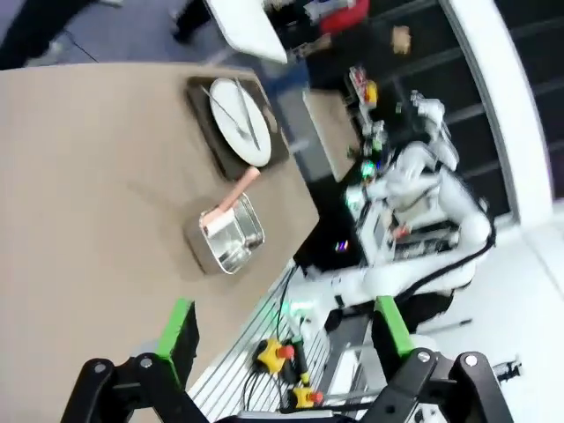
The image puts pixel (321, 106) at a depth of 2.08 m.
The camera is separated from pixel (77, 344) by 0.34 m.
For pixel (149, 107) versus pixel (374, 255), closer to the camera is pixel (149, 107).
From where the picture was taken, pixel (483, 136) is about 3.46 m away.
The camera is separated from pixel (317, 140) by 1.85 m.
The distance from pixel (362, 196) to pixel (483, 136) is 2.69 m.
